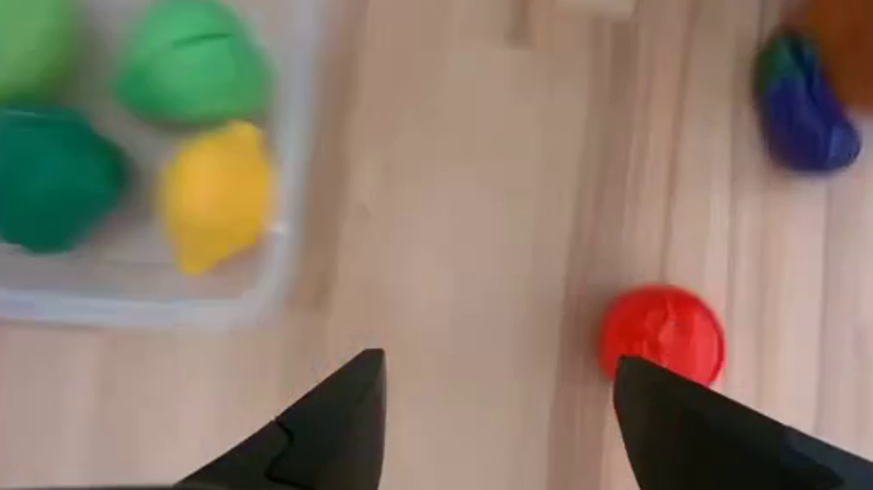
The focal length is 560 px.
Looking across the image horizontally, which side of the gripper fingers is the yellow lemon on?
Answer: left
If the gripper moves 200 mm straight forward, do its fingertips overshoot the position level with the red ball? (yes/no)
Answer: yes
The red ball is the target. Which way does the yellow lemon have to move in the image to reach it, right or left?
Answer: right
